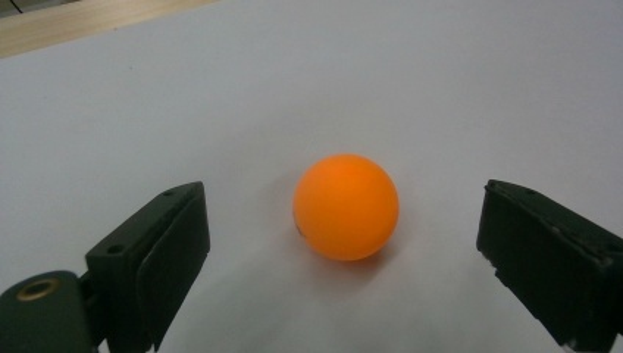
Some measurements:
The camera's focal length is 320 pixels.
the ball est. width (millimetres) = 38
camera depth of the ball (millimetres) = 107
